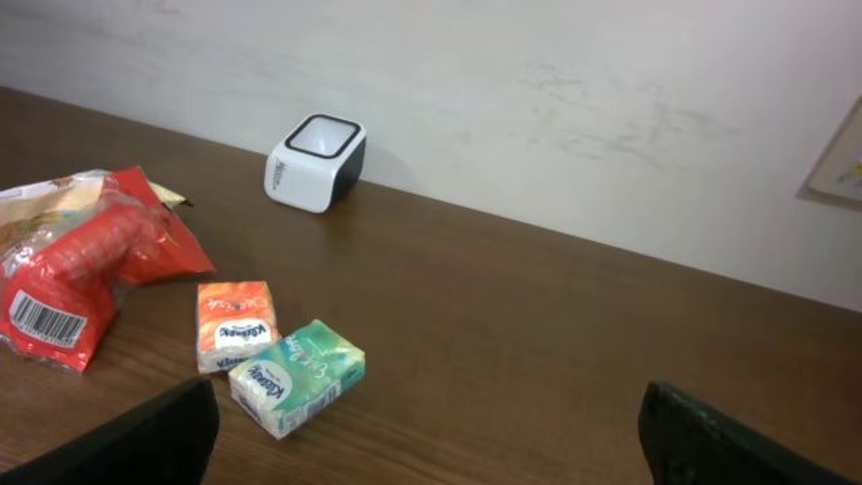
Query: Is the packet at pixel (x=291, y=379) less than 10 centimeters from the gripper's fingertips? Return a boolean.
Result: false
